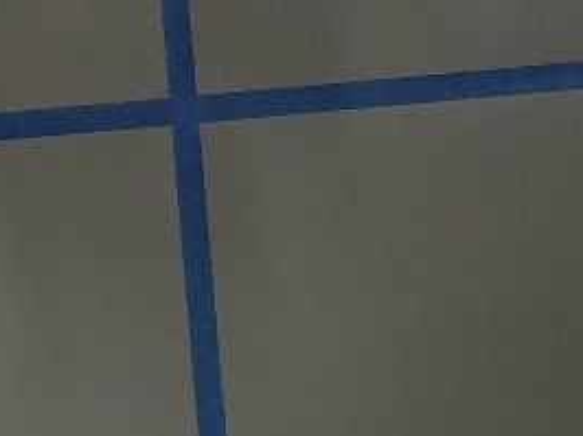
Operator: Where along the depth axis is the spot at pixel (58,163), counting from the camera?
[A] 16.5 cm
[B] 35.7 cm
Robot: [B] 35.7 cm
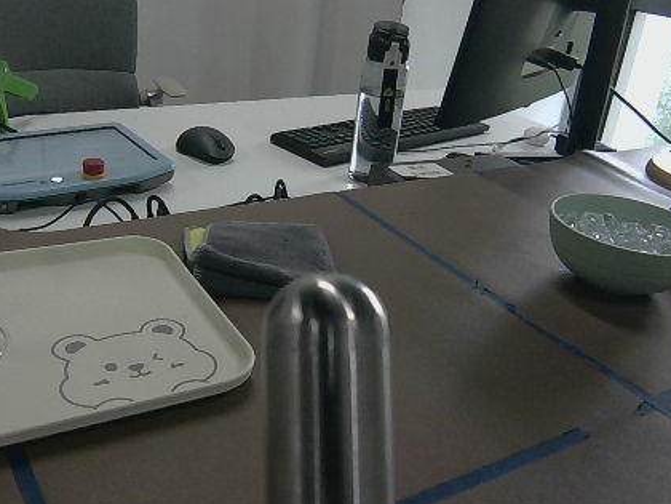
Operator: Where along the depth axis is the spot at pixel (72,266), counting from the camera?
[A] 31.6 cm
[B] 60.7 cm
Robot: [B] 60.7 cm
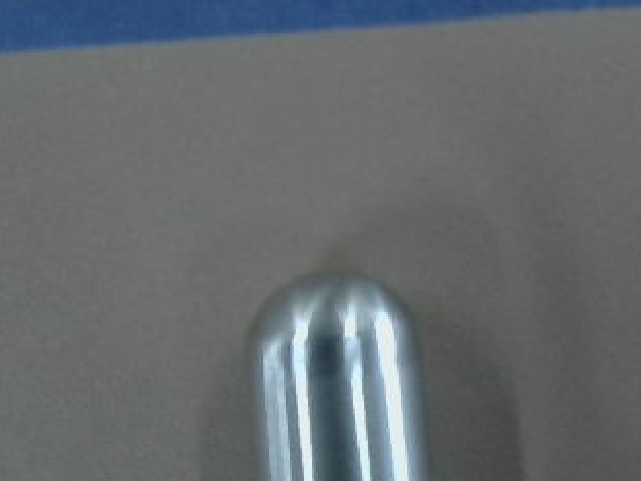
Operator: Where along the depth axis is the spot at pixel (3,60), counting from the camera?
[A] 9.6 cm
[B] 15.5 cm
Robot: [B] 15.5 cm
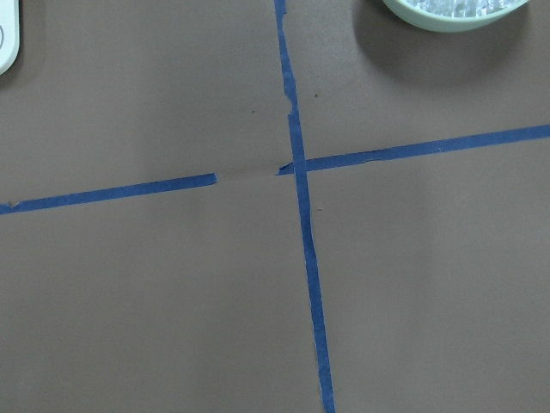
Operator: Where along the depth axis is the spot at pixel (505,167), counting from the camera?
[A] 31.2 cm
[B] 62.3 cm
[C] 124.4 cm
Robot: [A] 31.2 cm
